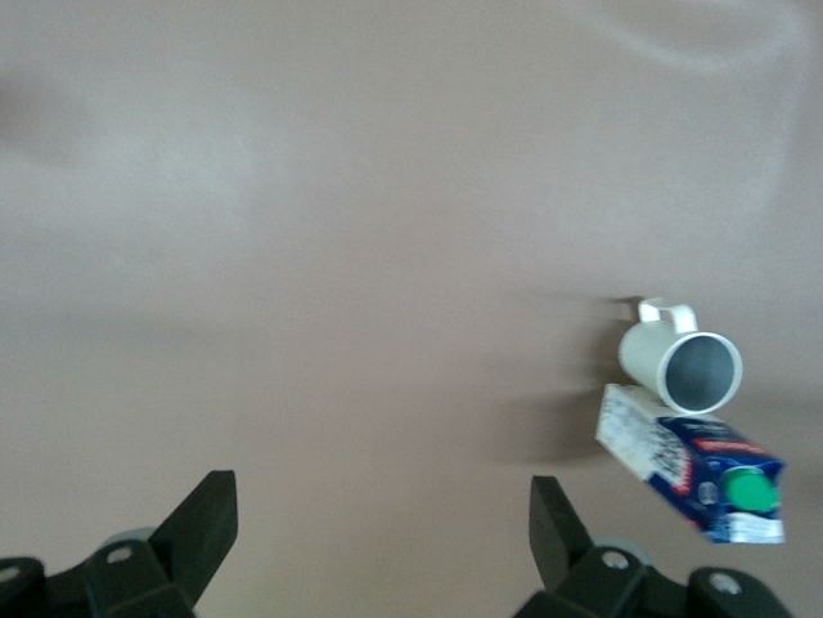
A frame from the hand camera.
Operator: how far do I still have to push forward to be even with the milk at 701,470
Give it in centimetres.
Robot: 25.3 cm
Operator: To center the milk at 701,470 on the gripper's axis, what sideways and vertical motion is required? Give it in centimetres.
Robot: 25.5 cm to the right, then 9.4 cm down
